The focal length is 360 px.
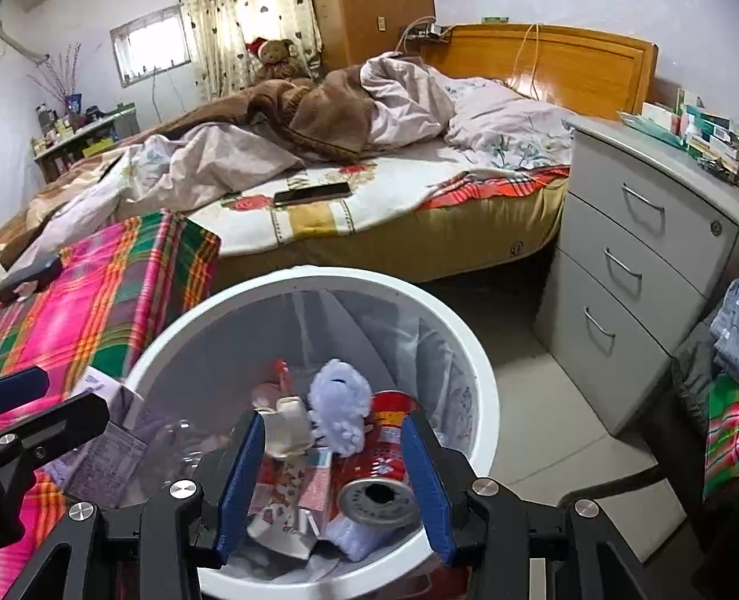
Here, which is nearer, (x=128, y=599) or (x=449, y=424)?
(x=128, y=599)

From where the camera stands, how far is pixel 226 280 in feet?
1.966

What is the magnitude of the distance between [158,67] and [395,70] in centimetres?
216.5

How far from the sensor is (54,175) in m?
1.663

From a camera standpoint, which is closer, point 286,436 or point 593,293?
point 286,436

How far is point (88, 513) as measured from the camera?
2.00 inches

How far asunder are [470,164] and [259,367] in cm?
73.9

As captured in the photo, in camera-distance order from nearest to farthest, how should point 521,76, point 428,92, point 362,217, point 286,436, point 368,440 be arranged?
point 368,440
point 286,436
point 362,217
point 428,92
point 521,76

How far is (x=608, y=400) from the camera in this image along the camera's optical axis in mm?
643

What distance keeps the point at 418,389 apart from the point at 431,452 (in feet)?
0.610

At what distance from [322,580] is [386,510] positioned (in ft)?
0.230

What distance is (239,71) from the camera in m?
2.049

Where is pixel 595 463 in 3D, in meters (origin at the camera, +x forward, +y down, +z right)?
(0.598, 0.332, 0.502)

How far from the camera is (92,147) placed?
172.2 centimetres

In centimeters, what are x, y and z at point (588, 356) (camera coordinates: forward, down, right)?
(69.6, 11.3, 50.3)

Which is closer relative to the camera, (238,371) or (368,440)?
(368,440)

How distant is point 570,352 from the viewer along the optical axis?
2.492 ft

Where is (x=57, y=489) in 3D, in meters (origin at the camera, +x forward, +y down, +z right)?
(0.136, 0.118, -0.196)

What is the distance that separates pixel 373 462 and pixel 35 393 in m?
0.194

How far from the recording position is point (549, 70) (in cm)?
89.6

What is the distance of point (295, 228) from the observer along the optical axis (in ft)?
2.001

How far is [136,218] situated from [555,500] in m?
0.887

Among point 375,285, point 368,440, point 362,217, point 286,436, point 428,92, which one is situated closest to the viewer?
point 368,440
